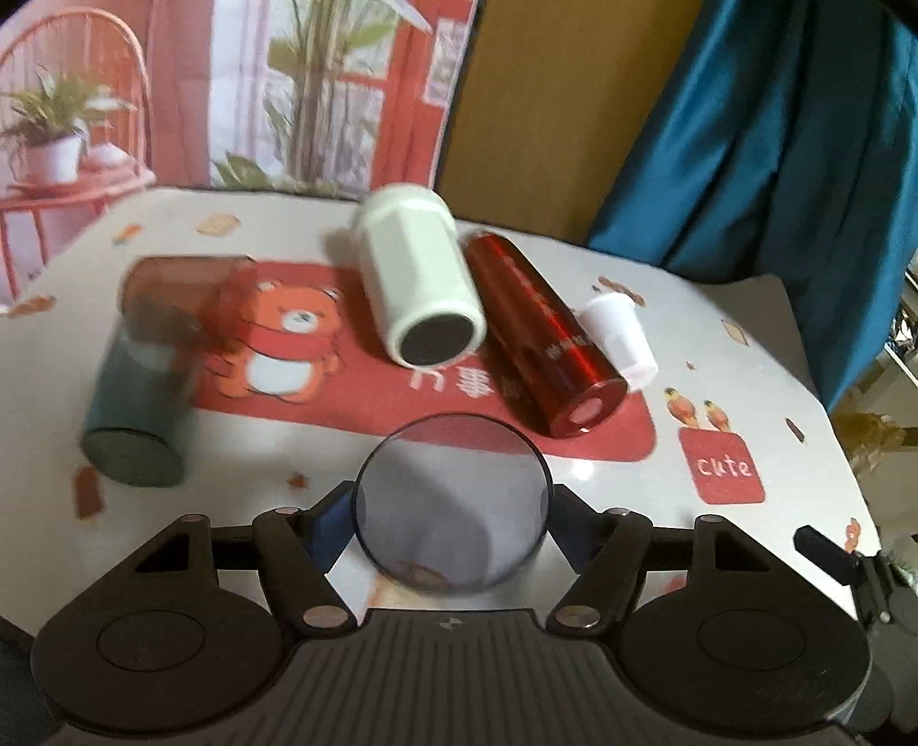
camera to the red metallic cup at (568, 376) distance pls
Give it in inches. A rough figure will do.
About 11 in from the camera.

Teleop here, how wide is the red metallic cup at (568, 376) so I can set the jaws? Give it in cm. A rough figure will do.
6 cm wide.

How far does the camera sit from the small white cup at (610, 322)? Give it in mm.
324 mm or so.

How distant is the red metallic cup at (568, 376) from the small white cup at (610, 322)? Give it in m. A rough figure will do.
Close to 0.09 m.

